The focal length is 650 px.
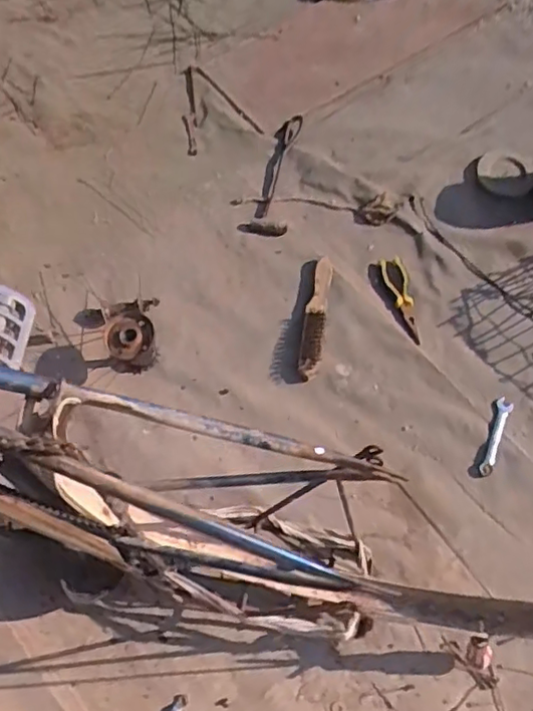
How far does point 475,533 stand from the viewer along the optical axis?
3.425 feet

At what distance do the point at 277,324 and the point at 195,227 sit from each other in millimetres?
266

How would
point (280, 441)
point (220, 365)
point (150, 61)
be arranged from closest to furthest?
point (280, 441), point (220, 365), point (150, 61)

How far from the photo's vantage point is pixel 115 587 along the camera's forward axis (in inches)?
39.41

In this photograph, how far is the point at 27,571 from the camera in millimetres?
973

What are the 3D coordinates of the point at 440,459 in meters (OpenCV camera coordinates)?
(0.292, 0.176, 1.096)

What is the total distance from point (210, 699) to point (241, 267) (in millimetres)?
745

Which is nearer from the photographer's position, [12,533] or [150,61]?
[12,533]

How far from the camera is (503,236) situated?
1261 mm

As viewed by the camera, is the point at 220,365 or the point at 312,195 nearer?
the point at 220,365

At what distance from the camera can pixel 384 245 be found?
1243 mm

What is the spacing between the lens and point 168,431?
3.620 feet

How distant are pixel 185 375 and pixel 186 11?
77.2 cm

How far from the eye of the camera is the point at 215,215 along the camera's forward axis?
50.45 inches

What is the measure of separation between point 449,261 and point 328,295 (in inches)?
9.45

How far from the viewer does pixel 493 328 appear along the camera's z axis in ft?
3.910

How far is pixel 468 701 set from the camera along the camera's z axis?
94.2 cm

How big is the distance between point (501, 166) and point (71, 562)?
105.6 cm

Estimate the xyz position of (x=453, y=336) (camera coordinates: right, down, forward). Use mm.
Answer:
(330, -30, 1179)

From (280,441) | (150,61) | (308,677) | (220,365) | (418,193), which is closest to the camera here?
(280,441)

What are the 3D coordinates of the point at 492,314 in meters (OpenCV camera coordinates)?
(0.405, -0.070, 1.200)

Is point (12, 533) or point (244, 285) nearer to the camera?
point (12, 533)

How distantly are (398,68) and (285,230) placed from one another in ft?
1.379
